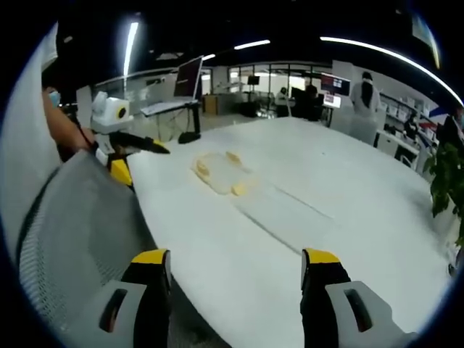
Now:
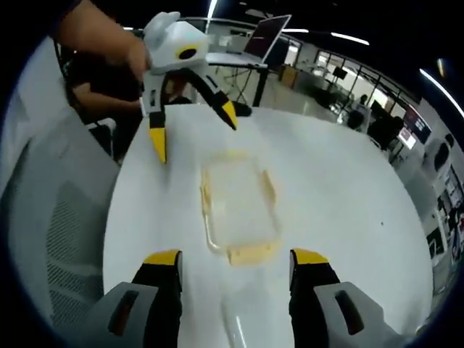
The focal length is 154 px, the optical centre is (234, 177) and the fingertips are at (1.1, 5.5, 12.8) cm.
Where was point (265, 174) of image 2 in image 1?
[230, 153]
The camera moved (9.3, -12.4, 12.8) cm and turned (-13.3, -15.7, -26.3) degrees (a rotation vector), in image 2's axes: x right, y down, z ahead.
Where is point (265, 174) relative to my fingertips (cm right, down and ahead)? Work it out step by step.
Same point in image 1: (230, 153)
Lens distortion: small
With the camera's turn undone = (230, 153) rotated by (13.3, 15.7, 26.3) degrees = (294, 125)
Parallax in y = 125 - 174 = -49 px
Pixels from centre = 125 - 177 = -52 px
Depth = (focal length * move down - pixels from centre * move ahead) / parallax = (154 * (-12.4) - (-52) * 12.8) / (-49) = (-1909.6 - (-665.6)) / (-49) = -1244 / (-49) = 25.4 cm
Right of the camera ~ 5.2 cm
Down from the camera ~ -0.6 cm
From the fingertips = (right, down, depth) - fingertips = (5.2, -0.6, 25.4) - (1.1, 5.5, 12.8) = (4.1, -6.1, 12.6) cm
Would closing now pinch that exact spot? no
